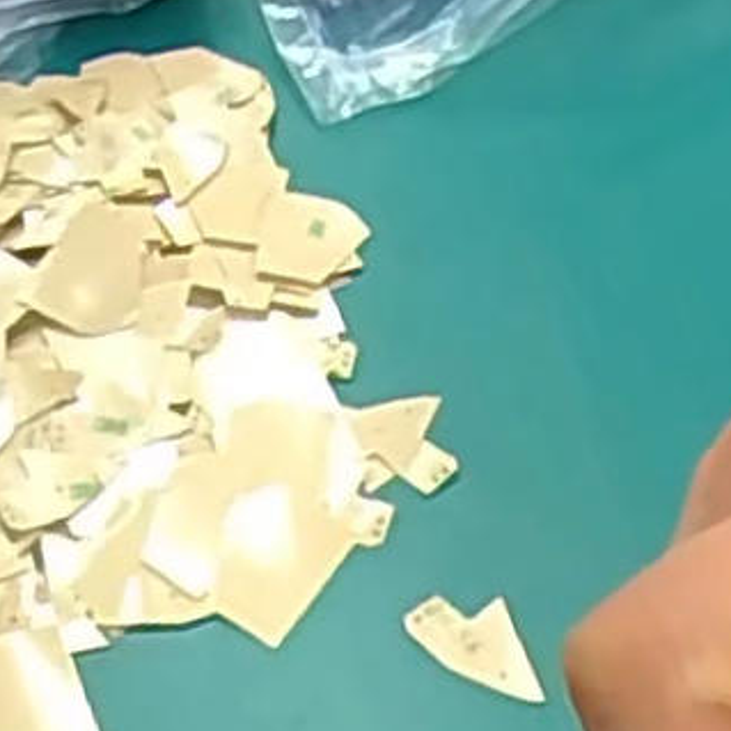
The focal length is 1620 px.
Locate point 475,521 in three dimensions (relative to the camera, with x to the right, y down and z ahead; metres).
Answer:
(0.020, 0.029, 0.309)

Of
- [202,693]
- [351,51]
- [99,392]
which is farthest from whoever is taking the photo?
[351,51]

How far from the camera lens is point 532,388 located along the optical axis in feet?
1.086

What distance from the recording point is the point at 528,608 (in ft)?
0.972

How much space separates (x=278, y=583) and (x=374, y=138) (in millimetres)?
130

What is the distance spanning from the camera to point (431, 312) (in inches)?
13.67

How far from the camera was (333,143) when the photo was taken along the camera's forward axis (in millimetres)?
381

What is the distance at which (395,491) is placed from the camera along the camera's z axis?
313 mm

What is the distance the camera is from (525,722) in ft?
0.913

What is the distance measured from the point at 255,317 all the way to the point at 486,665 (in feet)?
0.306

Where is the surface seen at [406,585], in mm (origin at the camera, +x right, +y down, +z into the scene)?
(7, 40, 298)

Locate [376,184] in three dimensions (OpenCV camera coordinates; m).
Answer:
(0.003, -0.042, 0.372)

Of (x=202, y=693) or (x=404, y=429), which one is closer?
(x=202, y=693)

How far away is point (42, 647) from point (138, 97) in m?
0.155

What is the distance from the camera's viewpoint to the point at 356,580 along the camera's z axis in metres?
0.298

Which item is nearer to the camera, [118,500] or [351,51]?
[118,500]

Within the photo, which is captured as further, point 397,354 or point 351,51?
point 351,51

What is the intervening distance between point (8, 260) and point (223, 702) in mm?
113

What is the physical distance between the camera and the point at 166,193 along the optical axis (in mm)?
363

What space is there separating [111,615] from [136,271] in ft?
0.272

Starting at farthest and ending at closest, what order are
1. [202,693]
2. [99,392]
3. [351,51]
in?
[351,51], [99,392], [202,693]

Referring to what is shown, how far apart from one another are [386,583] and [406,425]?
38mm

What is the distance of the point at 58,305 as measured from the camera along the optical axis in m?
0.335
